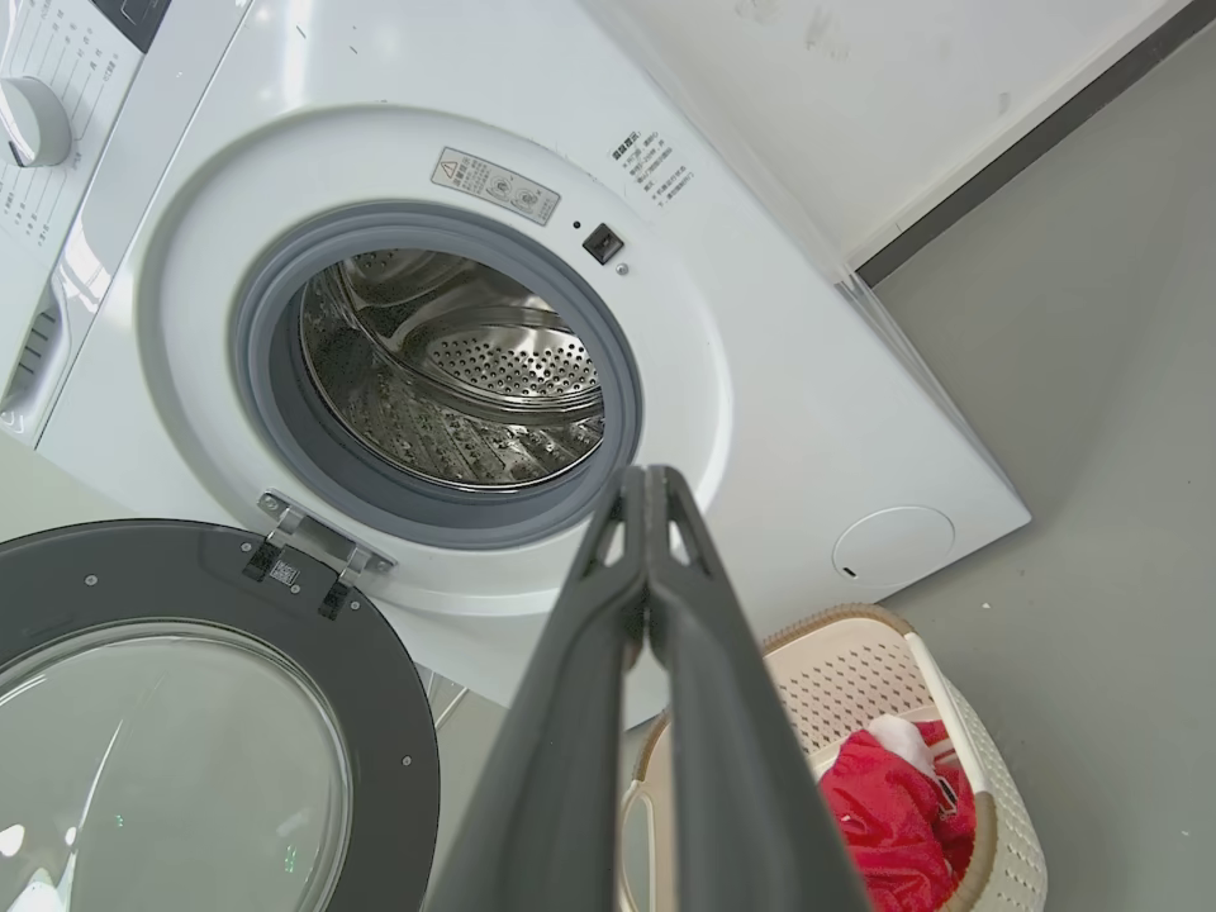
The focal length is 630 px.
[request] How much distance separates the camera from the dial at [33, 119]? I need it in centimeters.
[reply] 38.7 centimeters
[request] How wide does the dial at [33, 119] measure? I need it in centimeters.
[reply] 3.8 centimeters
